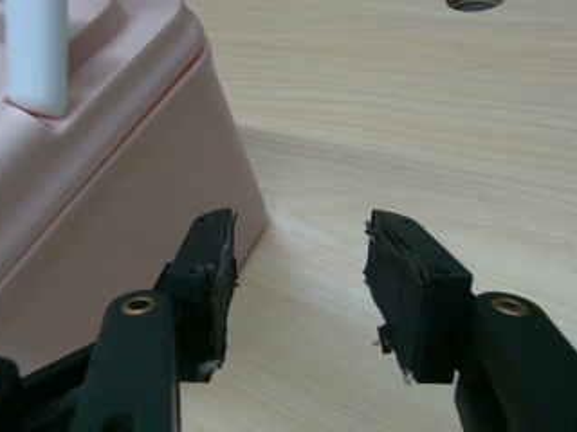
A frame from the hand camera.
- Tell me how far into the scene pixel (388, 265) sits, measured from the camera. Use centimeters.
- roughly 8.8 cm
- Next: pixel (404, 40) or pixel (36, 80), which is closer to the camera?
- pixel (36, 80)
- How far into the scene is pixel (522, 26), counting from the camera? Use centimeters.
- roughly 32.6 cm
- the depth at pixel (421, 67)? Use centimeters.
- roughly 32.0 cm
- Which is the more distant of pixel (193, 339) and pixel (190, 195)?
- pixel (190, 195)
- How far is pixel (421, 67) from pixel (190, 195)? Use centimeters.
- roughly 23.7 cm
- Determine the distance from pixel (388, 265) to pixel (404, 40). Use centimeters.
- roughly 31.6 cm
